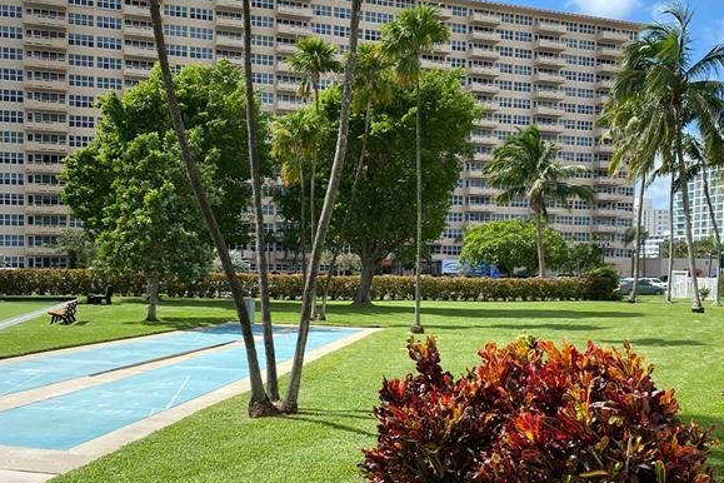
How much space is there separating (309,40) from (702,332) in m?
16.9

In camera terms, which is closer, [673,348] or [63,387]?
[63,387]

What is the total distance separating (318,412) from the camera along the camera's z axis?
945 centimetres

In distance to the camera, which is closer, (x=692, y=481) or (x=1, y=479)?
(x=692, y=481)

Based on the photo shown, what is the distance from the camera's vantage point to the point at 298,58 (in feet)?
82.9

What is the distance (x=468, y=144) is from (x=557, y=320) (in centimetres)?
1211

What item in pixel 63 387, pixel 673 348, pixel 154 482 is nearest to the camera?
pixel 154 482

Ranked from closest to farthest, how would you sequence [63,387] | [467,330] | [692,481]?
[692,481], [63,387], [467,330]

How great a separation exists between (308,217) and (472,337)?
21.3 m

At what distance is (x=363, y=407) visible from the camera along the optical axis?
32.4 ft

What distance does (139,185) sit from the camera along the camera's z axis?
26445 millimetres

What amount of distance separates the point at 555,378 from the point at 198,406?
7.86m

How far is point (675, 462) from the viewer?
291 centimetres

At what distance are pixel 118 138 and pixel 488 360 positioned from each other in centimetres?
3592

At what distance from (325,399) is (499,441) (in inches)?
293

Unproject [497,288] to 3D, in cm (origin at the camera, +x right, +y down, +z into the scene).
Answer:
(960, 335, 4846)

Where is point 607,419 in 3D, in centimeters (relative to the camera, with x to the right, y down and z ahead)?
(108, 79, 300)

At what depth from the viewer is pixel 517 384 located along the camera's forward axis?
389 cm

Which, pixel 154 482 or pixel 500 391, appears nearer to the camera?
pixel 500 391

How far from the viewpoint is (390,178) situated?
35.1m

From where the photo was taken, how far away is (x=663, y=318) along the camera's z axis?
95.9 ft

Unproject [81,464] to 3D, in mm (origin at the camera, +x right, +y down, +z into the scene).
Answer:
(-2839, 2262, 6794)

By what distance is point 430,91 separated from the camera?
35051 millimetres
